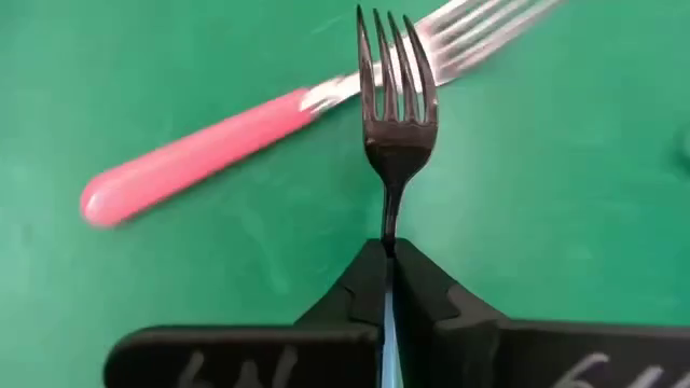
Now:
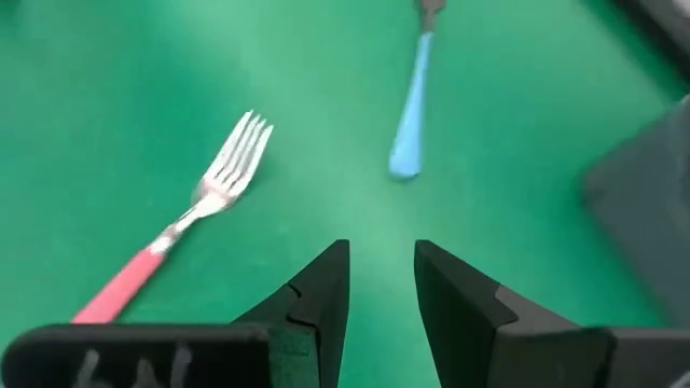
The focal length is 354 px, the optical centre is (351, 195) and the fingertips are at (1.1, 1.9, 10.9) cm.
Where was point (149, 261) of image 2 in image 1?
[288, 117]
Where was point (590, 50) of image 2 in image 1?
out of view
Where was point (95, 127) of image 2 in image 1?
out of view
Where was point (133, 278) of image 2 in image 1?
[256, 130]
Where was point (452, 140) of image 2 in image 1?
out of view
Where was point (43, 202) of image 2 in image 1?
out of view
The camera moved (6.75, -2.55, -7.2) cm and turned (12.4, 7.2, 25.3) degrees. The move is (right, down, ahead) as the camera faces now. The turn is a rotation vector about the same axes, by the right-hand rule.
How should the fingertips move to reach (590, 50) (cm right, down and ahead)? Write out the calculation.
Match in image 1: out of view, so can't triangulate
Estimated depth: about 26.2 cm
Right of the camera: about 17.9 cm
Down from the camera: about -10.9 cm
Offset = (right, down, depth) - fingertips = (17.9, -10.9, 26.2) - (1.1, 1.9, 10.9) = (16.8, -12.8, 15.3) cm
Between the fingers? no
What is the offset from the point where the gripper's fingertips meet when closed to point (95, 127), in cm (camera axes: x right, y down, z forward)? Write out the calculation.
Match in image 1: out of view, so can't triangulate
Estimated depth: about 23.9 cm
Right of the camera: about -17.6 cm
Down from the camera: about -4.6 cm
Offset = (right, down, depth) - fingertips = (-17.6, -4.6, 23.9) - (1.1, 1.9, 10.9) = (-18.7, -6.5, 13.0) cm
Between the fingers? no
